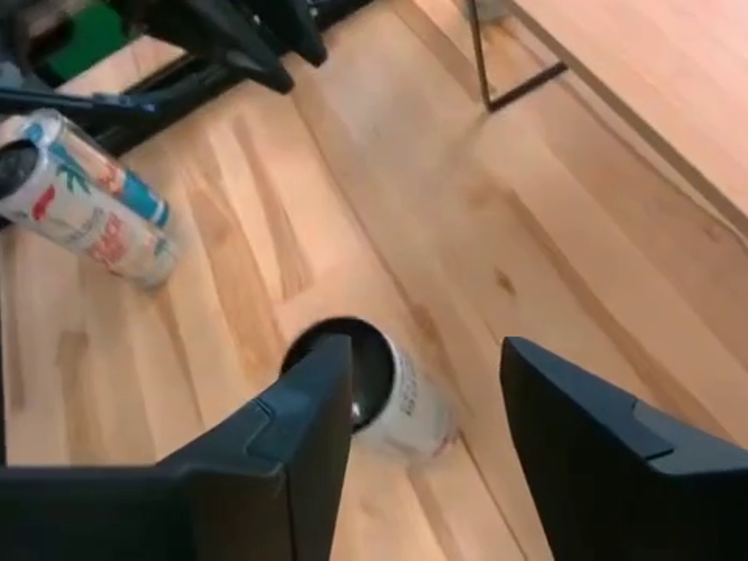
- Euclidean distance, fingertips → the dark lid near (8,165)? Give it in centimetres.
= 39.0
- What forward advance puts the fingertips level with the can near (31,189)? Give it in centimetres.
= 25.4
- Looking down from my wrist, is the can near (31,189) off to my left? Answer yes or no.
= Yes.
